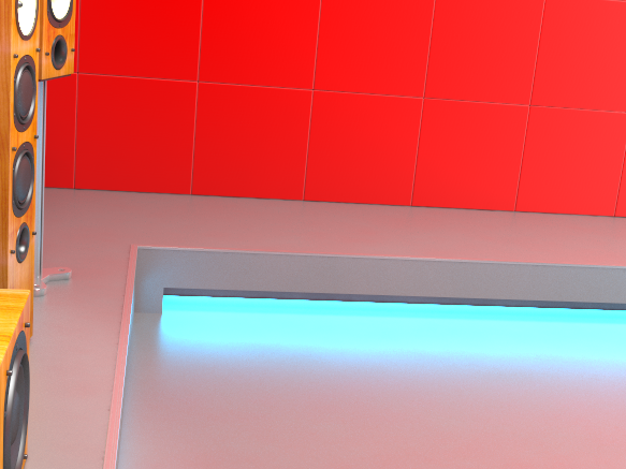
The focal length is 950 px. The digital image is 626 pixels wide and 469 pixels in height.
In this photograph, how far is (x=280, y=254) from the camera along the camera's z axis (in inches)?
137

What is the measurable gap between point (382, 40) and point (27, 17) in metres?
2.14

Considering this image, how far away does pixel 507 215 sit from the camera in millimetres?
4358

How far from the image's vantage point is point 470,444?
2718mm

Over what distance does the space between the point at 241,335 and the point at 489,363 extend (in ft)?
2.84

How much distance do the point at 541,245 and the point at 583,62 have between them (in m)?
0.95

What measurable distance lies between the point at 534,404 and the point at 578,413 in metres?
0.14

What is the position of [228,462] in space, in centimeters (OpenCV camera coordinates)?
(-22, 59, 251)

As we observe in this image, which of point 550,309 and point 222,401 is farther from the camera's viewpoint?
point 550,309

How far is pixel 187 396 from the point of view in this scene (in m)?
2.85

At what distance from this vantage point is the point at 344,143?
4.22 metres

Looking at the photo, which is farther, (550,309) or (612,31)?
(612,31)

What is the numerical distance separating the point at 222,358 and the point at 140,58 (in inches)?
58.7

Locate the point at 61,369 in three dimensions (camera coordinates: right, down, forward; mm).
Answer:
(-621, 334, 2375)

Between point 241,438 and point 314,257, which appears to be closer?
point 241,438

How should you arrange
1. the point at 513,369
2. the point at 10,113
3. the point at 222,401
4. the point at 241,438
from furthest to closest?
the point at 513,369 > the point at 222,401 > the point at 241,438 > the point at 10,113

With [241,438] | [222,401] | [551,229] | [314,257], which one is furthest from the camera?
[551,229]

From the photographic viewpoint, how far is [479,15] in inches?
163

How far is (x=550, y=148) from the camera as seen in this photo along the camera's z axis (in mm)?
4374

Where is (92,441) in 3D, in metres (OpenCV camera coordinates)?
(-0.47, 0.44, 2.05)

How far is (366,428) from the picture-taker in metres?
2.76

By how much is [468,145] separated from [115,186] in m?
1.59

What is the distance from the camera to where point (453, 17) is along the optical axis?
13.6 ft
